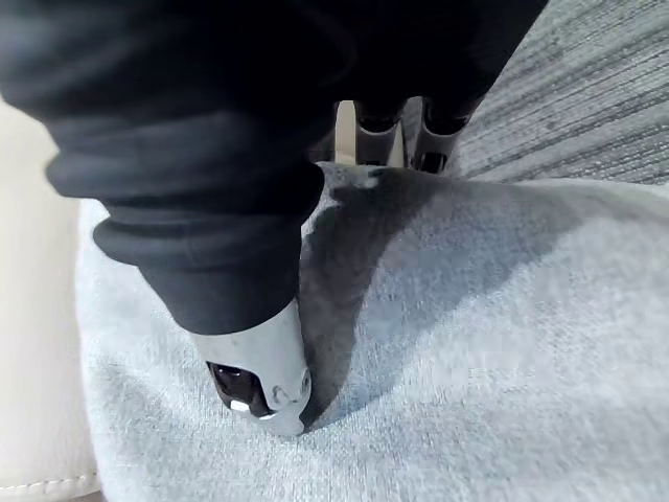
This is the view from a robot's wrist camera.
Query: the depth at the point at x=468, y=458?
Result: 8.1 centimetres.
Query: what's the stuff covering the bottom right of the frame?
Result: It's a light grey woven fabric.
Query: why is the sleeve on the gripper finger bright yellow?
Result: It's not yellow, it's black.
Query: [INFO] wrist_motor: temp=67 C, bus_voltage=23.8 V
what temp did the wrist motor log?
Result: The wrist motor logged 67 C.
Query: How much distance lies between the cushion located at x=501, y=344 and the point at x=263, y=284, point to point?
Result: 7.0 centimetres.
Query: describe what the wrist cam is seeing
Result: A robot hand with a black sleeve and grey fingertips is reaching down onto light grey fabric, with a cream stitched surface on the left and darker grey ribbed fabric at the top right.
Query: Estimate the distance between the camera and the cushion located at x=501, y=344.
Result: 8.9 centimetres.
Query: What depth does the camera see the point at x=263, y=284 at?
Result: 6.2 centimetres.
